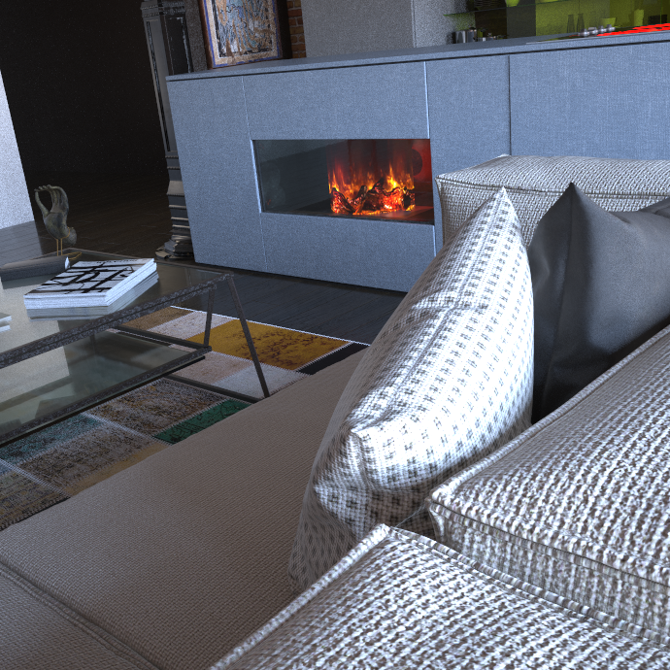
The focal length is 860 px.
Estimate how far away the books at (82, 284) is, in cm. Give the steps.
Edge pixels: (24, 302), (155, 263)
Physical size ≈ 34.9 cm
Size in the image = √((155 − 24)² + (302 − 263)²) = 137 px
Distance = focal length × physical size ÷ size in the image = 860 × 34.9 ÷ 137 = 219.1 cm
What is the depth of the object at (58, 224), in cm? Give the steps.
Edge pixels: (46, 185), (68, 247)
Physical size ≈ 19.2 cm
Size in the image = √((68 − 46)² + (247 − 185)²) = 66 px
Distance = focal length × physical size ÷ size in the image = 860 × 19.2 ÷ 66 = 250.2 cm
